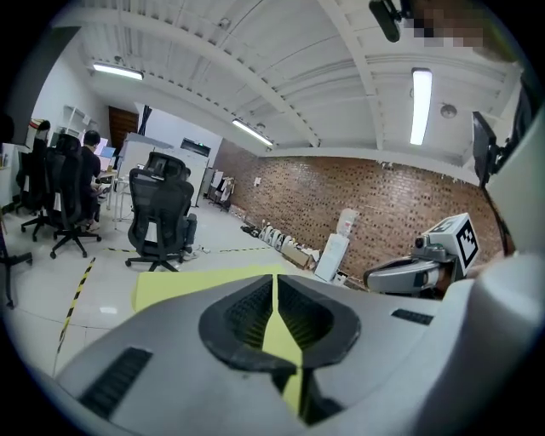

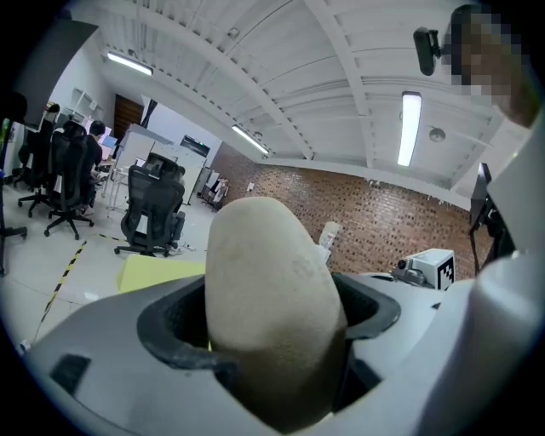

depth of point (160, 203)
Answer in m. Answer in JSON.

{"result_m": 0.89}

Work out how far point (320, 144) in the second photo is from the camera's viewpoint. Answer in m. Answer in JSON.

{"result_m": 2.66}

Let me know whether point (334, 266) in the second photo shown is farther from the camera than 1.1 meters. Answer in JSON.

{"result": true}

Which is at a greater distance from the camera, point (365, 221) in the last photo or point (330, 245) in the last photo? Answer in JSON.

{"result": "point (330, 245) in the last photo"}

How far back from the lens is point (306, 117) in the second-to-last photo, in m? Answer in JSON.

{"result_m": 2.25}

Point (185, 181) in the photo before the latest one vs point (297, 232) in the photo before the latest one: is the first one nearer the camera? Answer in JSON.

{"result": true}

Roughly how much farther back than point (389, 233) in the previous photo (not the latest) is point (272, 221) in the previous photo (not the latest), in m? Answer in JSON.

{"result_m": 1.89}

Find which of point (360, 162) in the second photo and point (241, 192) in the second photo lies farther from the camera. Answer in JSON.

{"result": "point (241, 192) in the second photo"}

